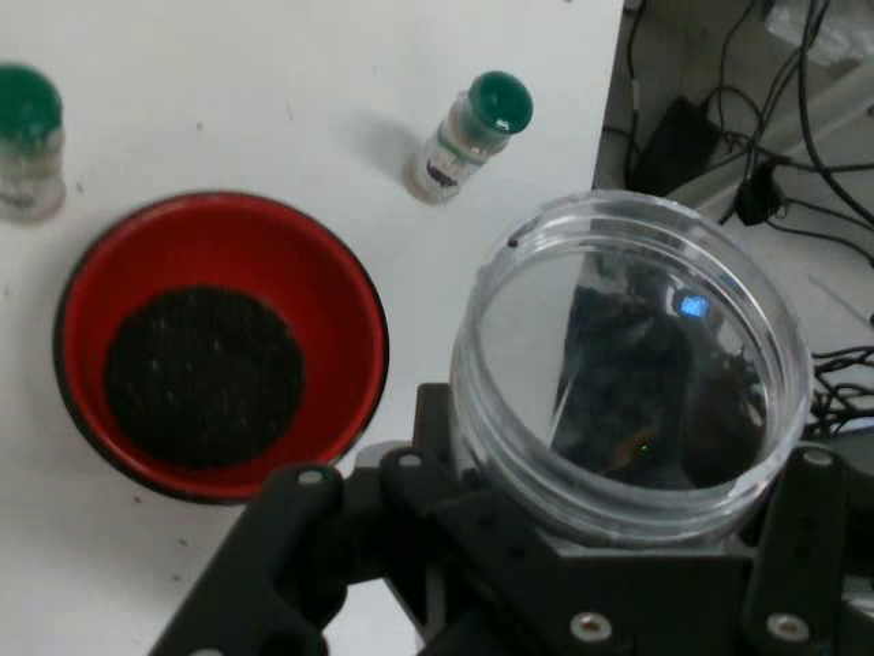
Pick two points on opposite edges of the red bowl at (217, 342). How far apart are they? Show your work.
True size ≈ 15.4 cm
Edges: (68, 409), (368, 276)
Size in the image = √((368 − 68)² + (409 − 276)²) = 328 px
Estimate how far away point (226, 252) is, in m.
0.439
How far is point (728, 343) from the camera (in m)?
0.185
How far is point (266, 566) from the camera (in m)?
0.116
